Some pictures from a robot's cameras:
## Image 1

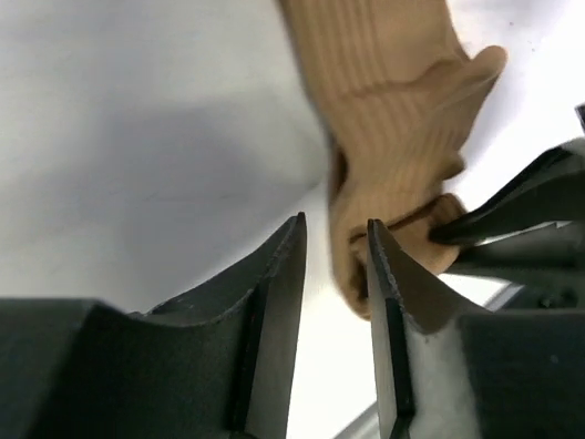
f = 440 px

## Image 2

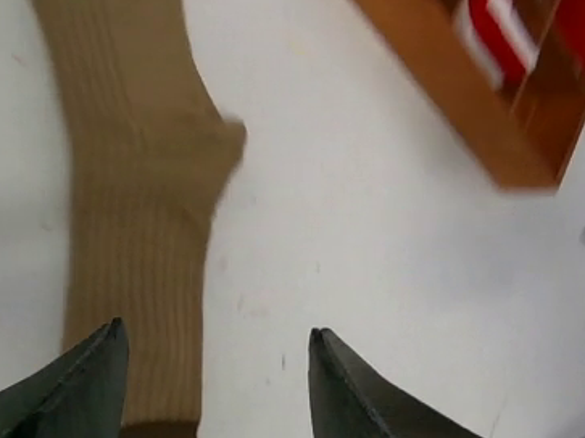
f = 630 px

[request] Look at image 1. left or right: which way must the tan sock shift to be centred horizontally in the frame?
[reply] left
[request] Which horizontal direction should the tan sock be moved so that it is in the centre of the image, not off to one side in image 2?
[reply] right
